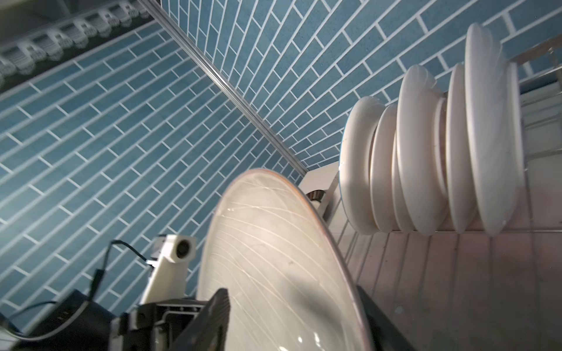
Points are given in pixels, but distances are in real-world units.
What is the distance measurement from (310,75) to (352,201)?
1.539 feet

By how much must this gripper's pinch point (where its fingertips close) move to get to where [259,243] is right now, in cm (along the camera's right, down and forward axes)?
(-1.9, -0.7, 5.9)

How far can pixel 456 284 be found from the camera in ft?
0.786

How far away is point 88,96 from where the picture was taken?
0.633 metres

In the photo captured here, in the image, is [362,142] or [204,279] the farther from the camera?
[362,142]

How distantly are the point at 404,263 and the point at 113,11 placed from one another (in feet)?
3.680

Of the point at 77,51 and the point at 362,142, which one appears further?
the point at 77,51

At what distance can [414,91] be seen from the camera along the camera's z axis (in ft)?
0.684

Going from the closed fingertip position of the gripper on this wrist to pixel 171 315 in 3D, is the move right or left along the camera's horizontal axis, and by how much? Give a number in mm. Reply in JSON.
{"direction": "left", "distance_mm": 102}

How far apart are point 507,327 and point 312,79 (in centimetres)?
61.1

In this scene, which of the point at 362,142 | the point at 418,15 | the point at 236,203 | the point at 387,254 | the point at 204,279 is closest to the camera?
the point at 236,203

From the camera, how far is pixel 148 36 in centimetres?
74.5

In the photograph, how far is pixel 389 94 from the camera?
1.666 ft

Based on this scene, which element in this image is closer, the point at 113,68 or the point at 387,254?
the point at 387,254

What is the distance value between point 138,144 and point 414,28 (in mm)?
830

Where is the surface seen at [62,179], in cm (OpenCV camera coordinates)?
(-65.1, -1.3, 57.5)

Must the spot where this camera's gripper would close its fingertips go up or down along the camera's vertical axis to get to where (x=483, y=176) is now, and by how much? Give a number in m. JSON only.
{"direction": "up", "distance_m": 0.056}

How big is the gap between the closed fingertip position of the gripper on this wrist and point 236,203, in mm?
95

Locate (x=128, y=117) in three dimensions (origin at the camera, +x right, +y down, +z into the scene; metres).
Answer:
(-0.537, -0.212, 0.675)

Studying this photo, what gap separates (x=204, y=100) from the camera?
0.810m

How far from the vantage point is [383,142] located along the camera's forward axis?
247 millimetres

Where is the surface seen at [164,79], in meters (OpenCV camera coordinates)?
(-0.461, -0.371, 0.747)

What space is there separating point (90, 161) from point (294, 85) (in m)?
0.680

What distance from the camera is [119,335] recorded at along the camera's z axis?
165 mm

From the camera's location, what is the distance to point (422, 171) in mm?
201

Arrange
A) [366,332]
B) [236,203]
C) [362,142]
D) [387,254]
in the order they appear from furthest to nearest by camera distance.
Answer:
1. [387,254]
2. [362,142]
3. [236,203]
4. [366,332]

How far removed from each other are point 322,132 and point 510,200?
1.969ft
